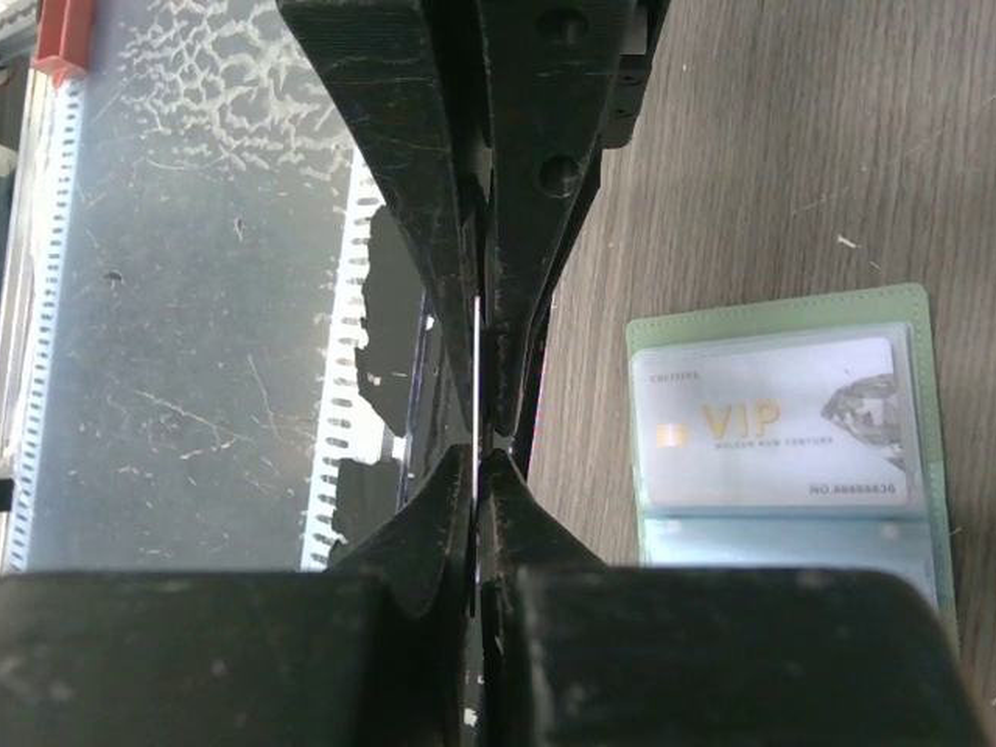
<question>Looking at this photo, what's the depth of the sage-green soft card holder at pixel (886, 537)?
Options: 10.4 cm | 21.3 cm | 5.1 cm</question>
<answer>21.3 cm</answer>
<question>How far apart are the jaw tips and the white card at pixel (772, 420)?
Options: 27.1 cm | 55.5 cm | 13.2 cm</question>
<answer>13.2 cm</answer>
<question>From the wrist camera, does the sage-green soft card holder at pixel (886, 537) show up left or right of the gripper?
Options: left | right</question>
<answer>right</answer>
